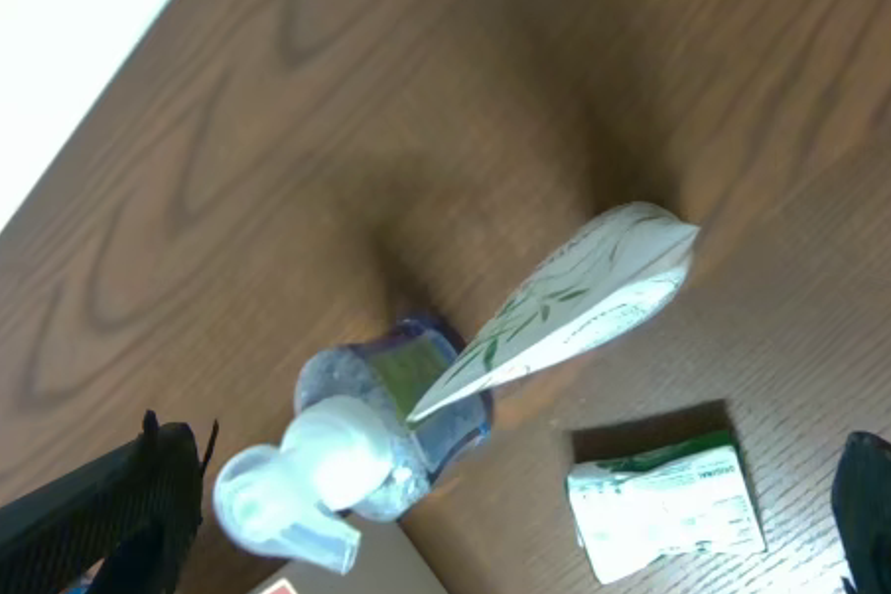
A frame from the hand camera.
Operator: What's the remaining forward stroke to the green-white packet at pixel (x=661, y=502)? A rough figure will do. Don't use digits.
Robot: sixteen centimetres
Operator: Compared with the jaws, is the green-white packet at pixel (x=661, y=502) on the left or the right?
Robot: right
